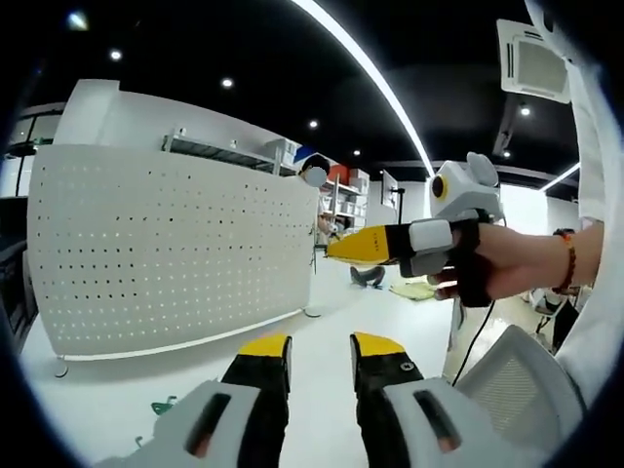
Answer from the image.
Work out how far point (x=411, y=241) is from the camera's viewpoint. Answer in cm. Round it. about 14cm
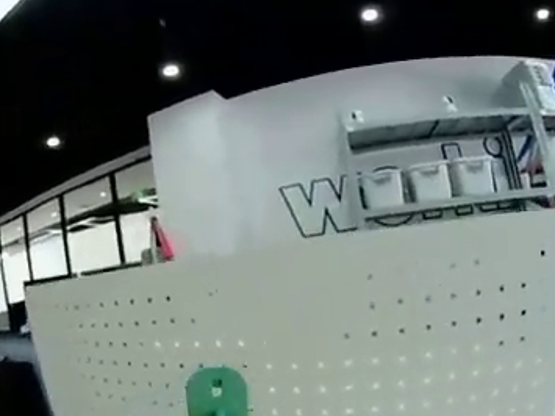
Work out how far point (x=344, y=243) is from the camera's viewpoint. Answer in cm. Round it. about 29cm
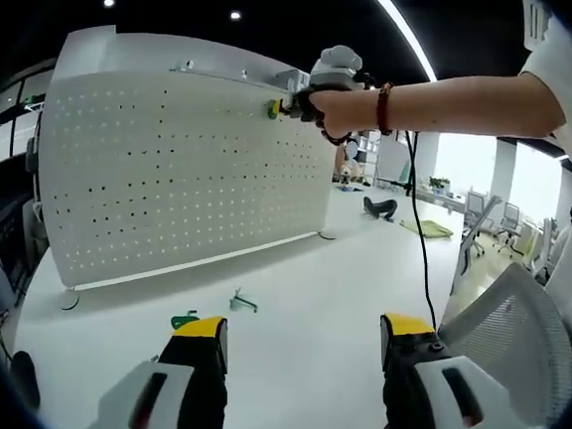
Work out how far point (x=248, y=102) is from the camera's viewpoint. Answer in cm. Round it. about 37cm
